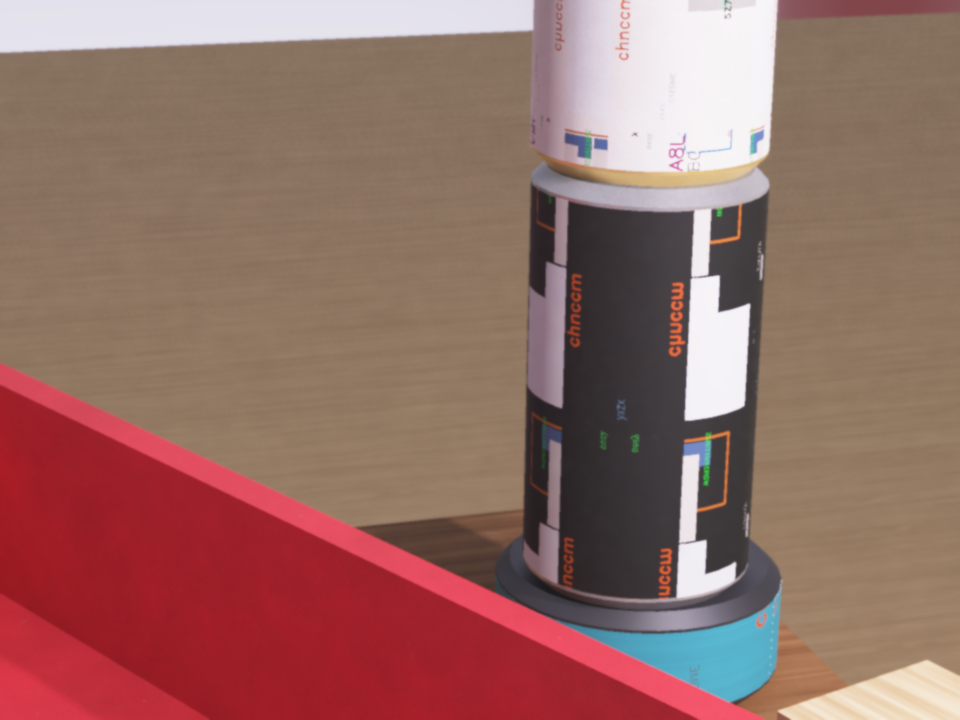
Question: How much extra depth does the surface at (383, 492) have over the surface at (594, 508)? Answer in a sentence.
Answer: The camera's distance to the surface at (383, 492) is greater than its distance to the surface at (594, 508) by 74.1 in.

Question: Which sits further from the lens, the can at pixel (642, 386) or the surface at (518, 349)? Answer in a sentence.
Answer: Given the surface at (518, 349) and the can at pixel (642, 386), the farther one from the lens is the surface at (518, 349).

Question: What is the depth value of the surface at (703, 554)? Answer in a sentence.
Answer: The range from the camera to the surface at (703, 554) is 25.3 in.

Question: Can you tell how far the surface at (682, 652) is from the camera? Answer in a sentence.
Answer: The surface at (682, 652) sits 25.5 in from the camera.

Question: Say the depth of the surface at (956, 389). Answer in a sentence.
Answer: The range from the camera to the surface at (956, 389) is 113.5 in.

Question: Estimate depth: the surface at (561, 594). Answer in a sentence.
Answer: The surface at (561, 594) lies at roughly 25.9 in from the camera.

